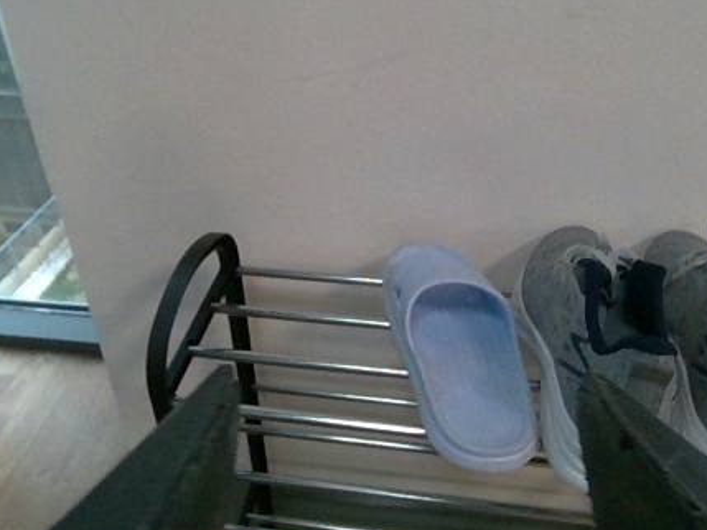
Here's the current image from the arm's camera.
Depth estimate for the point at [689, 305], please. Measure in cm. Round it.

48

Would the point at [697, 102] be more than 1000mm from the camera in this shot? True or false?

false

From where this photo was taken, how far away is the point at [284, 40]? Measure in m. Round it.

0.55

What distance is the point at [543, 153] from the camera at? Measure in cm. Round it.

58

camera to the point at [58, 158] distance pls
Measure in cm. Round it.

65

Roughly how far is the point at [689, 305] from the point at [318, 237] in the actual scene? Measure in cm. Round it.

34

